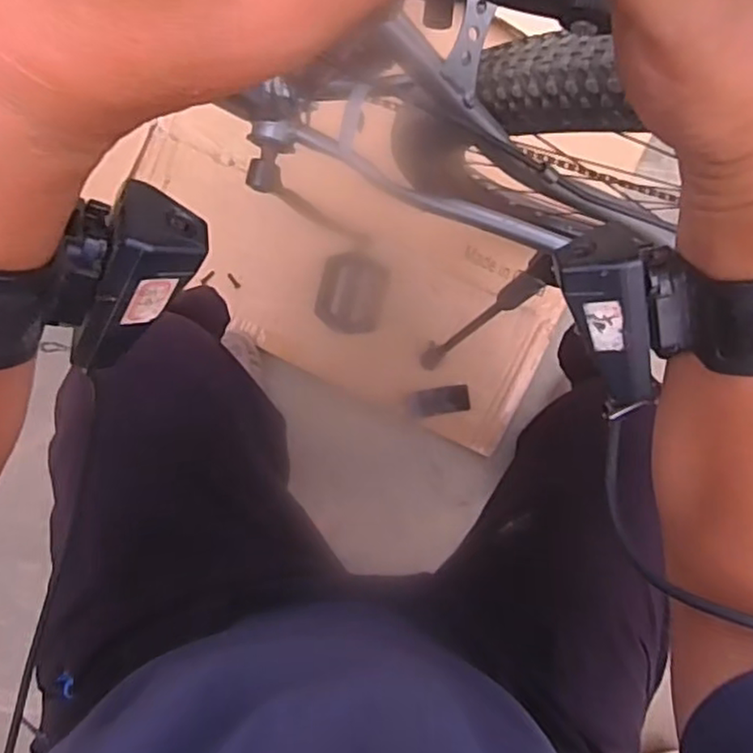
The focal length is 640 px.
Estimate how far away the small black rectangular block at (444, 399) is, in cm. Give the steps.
Endpoints: (409, 406), (469, 396)
Real size ≈ 8.2 cm
Apparent size = √((469 − 409)² + (406 − 396)²) = 61 px
Distance from the camera = focal length × real size / apparent size = 640 × 8.2 / 61 = 86.0 cm
